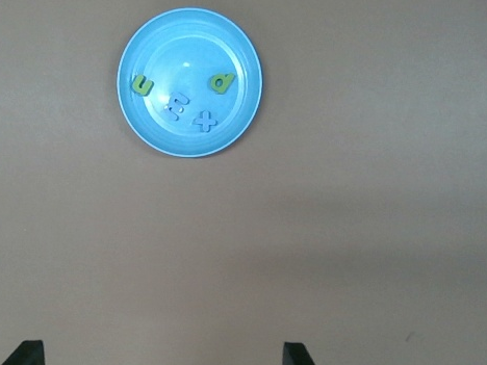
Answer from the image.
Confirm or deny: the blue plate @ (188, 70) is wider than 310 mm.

no

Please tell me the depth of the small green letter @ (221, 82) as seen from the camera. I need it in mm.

567

